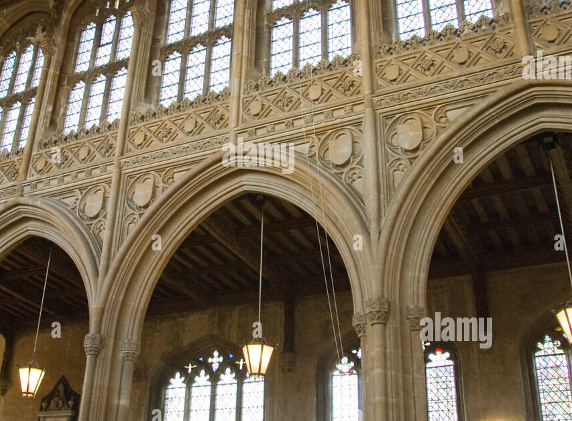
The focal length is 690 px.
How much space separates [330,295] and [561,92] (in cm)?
792

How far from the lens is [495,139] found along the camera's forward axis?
10.0 m

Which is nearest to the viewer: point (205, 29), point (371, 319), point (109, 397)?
point (371, 319)

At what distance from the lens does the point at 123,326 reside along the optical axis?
453 inches

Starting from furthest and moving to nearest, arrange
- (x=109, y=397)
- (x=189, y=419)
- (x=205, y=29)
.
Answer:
(x=189, y=419) → (x=205, y=29) → (x=109, y=397)

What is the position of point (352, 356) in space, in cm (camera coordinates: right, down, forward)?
(146, 322, 1550)

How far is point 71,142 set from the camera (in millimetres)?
13614

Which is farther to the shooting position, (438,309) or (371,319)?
(438,309)

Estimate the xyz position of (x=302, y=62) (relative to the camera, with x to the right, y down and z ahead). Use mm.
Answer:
(303, -2686, 12572)

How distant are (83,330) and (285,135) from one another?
10269 mm

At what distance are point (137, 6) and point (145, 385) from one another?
907 centimetres

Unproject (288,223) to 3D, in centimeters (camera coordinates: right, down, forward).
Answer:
(4, 25, 1367)

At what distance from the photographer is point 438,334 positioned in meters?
14.6

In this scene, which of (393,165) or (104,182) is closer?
(393,165)

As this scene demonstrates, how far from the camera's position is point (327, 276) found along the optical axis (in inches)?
634

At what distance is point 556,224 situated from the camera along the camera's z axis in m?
13.7

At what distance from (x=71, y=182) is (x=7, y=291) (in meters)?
6.01

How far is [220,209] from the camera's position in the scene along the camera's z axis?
44.1 ft

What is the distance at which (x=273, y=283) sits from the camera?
15.9 metres

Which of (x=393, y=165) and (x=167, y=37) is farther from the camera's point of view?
(x=167, y=37)

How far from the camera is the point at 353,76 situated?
1135 cm

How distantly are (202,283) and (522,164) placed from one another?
26.5 ft

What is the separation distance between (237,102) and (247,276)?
17.5ft
